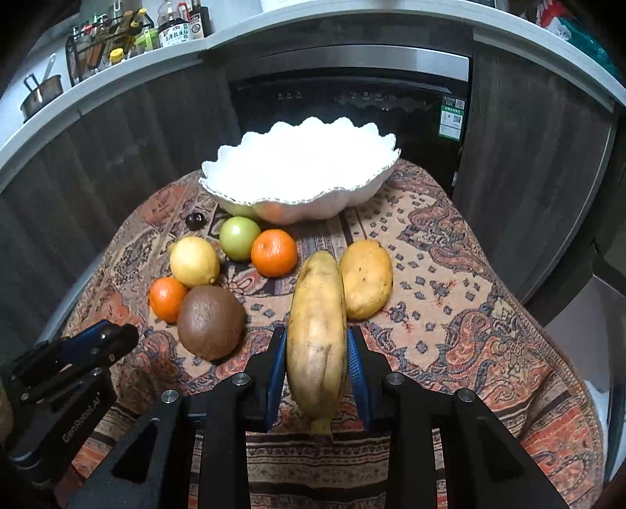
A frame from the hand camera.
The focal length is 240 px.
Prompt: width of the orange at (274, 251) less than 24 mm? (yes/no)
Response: No

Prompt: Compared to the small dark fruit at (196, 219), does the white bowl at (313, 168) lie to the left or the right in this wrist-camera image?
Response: Right

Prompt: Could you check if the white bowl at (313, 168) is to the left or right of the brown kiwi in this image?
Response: Right

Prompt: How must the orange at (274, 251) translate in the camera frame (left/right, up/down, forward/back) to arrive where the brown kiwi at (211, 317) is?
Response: Left 43 mm; down 54 mm; back 53 mm

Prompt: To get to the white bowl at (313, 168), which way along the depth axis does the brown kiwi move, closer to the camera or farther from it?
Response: Farther

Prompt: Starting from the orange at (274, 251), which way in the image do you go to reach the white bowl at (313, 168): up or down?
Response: Up

